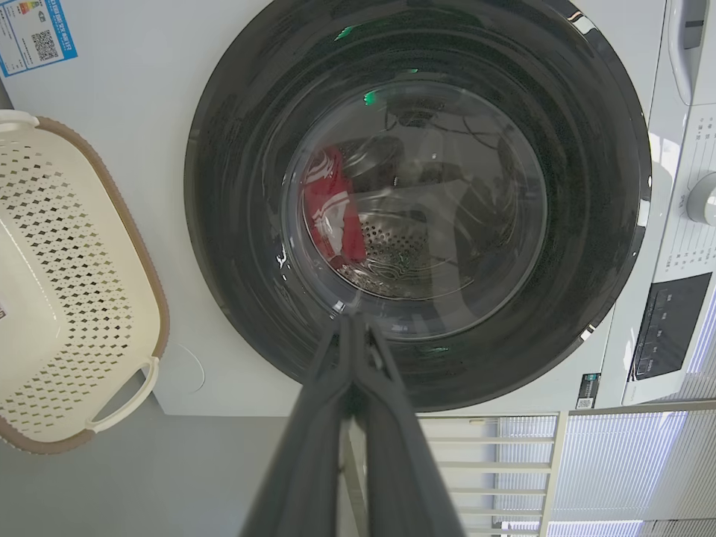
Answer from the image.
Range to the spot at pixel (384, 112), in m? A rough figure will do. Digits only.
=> 0.36
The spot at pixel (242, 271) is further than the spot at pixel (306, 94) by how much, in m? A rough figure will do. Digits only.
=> 0.07
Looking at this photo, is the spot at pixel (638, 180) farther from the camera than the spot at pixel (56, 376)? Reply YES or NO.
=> NO
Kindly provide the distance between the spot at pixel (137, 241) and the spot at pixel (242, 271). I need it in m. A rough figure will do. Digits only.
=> 0.13
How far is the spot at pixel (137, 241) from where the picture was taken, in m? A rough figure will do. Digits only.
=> 0.41
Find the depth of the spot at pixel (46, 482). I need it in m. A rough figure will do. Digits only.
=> 0.40
